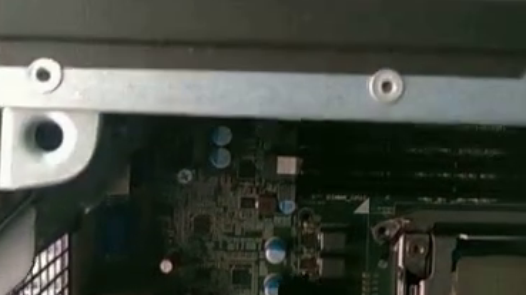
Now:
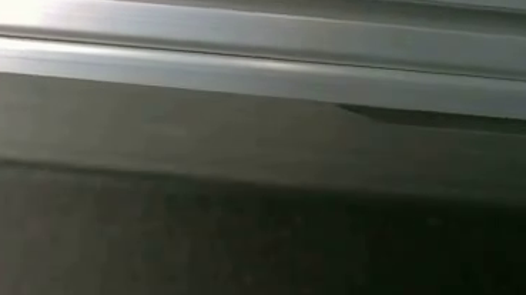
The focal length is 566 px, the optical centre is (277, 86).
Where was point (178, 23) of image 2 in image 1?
hidden
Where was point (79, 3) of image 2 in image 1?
out of view
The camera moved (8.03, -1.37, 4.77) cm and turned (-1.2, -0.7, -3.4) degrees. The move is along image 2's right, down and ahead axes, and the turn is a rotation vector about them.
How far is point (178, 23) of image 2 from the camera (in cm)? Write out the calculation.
In image 1: hidden, so can't triangulate
Estimated depth ≈ 20.9 cm
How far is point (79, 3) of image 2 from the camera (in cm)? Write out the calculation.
In image 1: out of view, so can't triangulate
Estimated depth ≈ 20.8 cm
